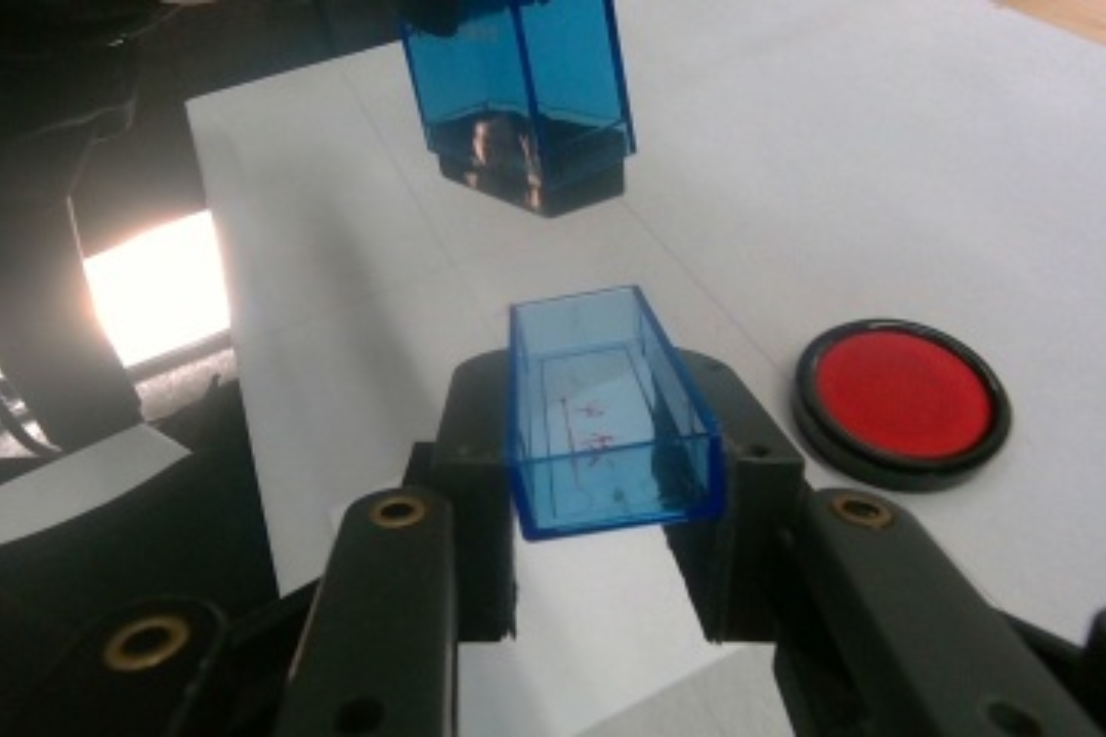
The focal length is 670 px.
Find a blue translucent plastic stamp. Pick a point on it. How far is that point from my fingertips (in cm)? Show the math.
Where the fingertips would meet: at (579, 406), depth ≈ 11.2 cm
Blue translucent plastic stamp: at (612, 360), depth ≈ 10.6 cm
Ahead = object depth - fingertip depth = 10.6 - 11.2 = -0.6 cm
Right of the fingertips ≈ 0.5 cm
Down from the fingertips ≈ -0.8 cm
Straight-line distance = sqrt(ahead^2 + right^2 + down^2) = sqrt((-0.6)^2 + 0.5^2 + (-0.8)^2) = 1.1 cm
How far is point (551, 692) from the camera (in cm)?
19.4
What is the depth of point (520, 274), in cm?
30.8
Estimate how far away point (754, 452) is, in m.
0.075
